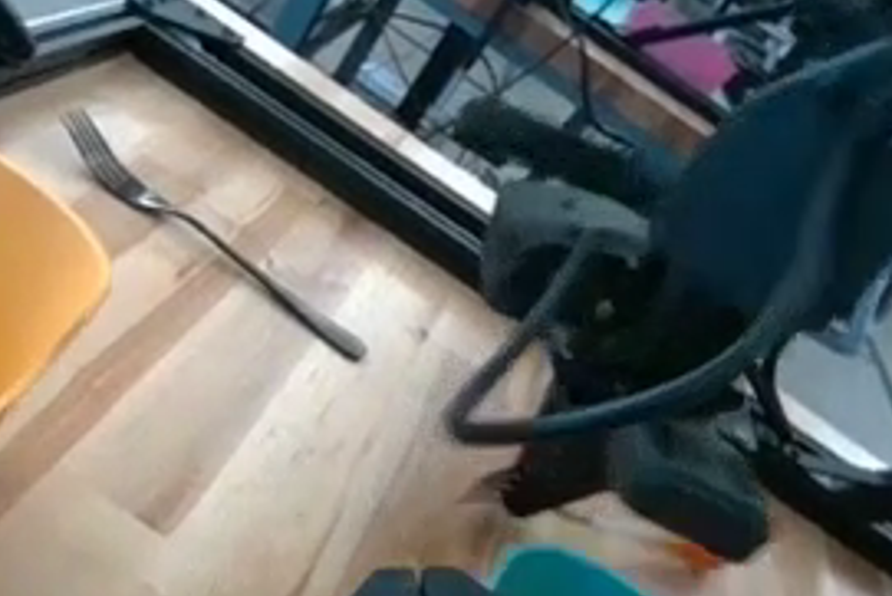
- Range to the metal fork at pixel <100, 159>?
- ~50 cm
